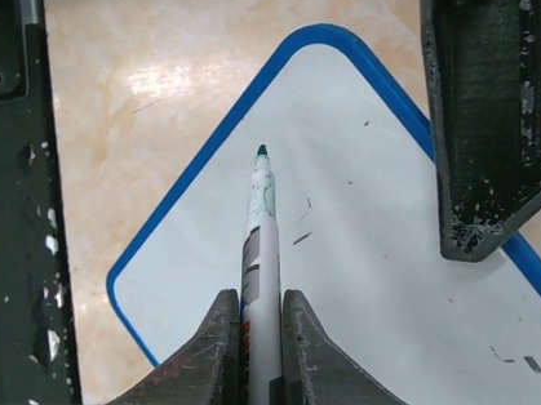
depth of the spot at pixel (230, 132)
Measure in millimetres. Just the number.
219
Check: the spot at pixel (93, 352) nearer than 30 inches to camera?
Yes
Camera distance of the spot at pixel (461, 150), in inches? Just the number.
5.9
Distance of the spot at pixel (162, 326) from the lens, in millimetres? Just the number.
285
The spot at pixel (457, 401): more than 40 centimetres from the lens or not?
No
